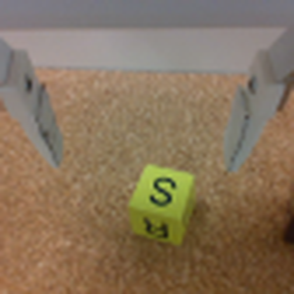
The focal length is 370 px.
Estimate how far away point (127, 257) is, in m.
0.237
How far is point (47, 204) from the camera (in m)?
0.266
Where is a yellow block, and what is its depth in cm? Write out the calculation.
Pixel: (162, 204)
Edges: (154, 235), (170, 170)
Span in pixels = sqrt((170 - 154)**2 + (235 - 170)**2) = 67 px
True span ~ 4.2 cm
Distance from the camera = focal length * true span / span in pixels = 370 * 4.2 / 67 = 23.2 cm
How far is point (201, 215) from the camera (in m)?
0.255
